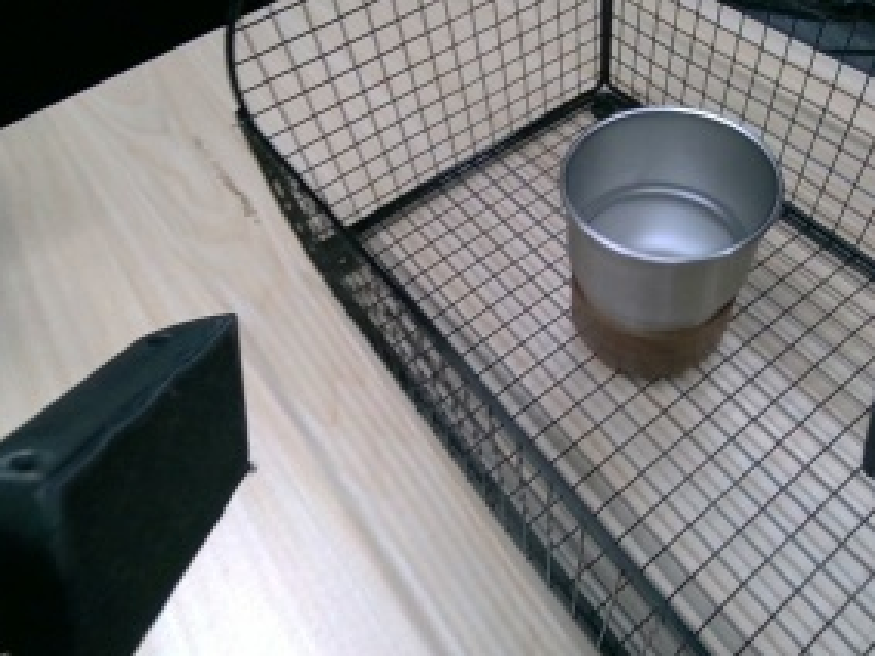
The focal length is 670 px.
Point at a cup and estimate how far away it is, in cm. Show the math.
Position in the image: (672, 187)
Edge pixels: (670, 109), (670, 372)
Size in the image = 372 − 109 = 263 px
Physical size ≈ 10.7 cm
Distance = focal length × physical size / size in the image = 670 × 10.7 / 263 = 27.3 cm
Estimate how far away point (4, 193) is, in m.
0.42
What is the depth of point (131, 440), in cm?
6.2
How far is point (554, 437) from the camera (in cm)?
28.2
